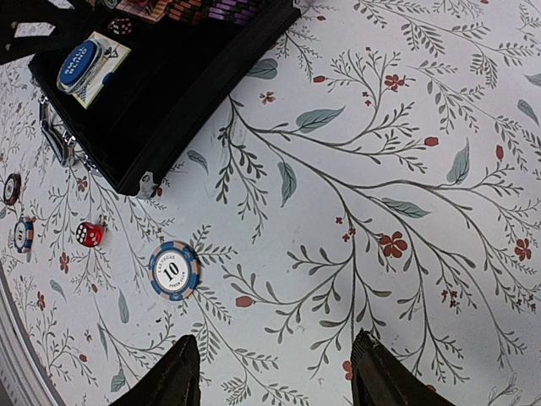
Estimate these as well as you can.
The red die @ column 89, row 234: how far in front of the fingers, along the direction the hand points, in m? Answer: 0.101 meters
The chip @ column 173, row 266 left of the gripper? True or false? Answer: true
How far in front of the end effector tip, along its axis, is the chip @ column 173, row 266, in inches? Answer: 3.2 inches
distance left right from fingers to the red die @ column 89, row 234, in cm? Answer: left: 14.2 centimeters
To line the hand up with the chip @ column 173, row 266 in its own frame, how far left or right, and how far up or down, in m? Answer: left: 0.066 meters; down: 0.028 meters
